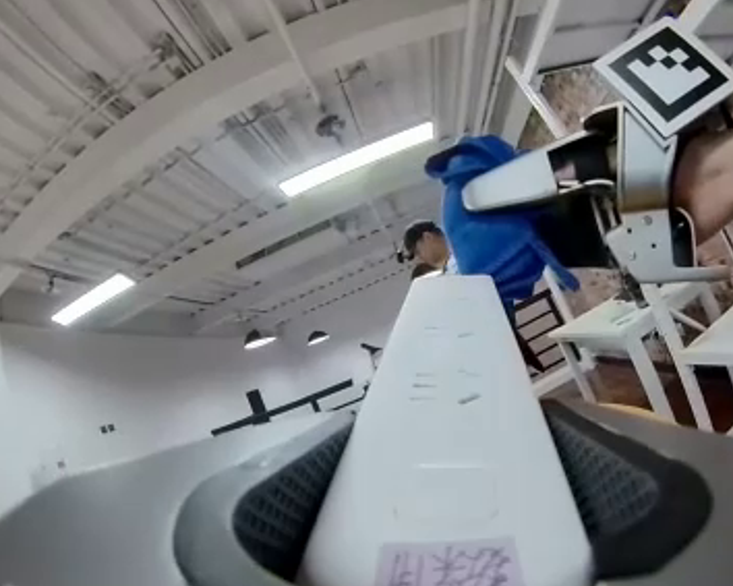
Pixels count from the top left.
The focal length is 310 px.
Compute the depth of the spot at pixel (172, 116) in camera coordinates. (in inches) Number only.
60.5
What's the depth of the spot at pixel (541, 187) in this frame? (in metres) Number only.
0.155
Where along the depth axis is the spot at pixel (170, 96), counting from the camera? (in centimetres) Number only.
154.7
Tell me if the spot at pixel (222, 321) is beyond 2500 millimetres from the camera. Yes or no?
Yes.
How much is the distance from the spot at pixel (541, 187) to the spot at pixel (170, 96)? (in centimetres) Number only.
216.8
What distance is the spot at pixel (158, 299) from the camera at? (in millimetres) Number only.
3508
